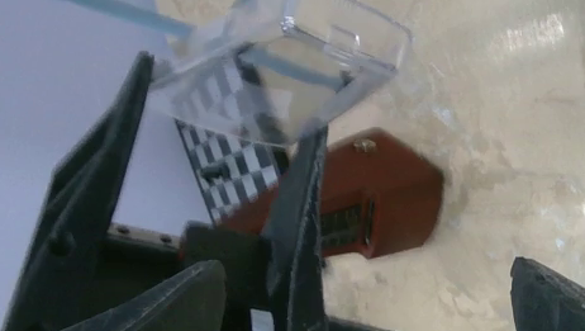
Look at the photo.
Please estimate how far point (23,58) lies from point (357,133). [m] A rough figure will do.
0.58 m

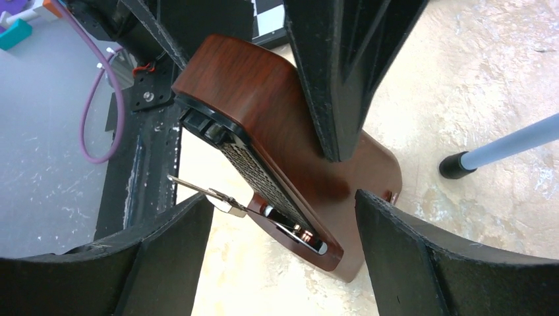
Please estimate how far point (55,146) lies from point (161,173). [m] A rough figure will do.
0.22 m

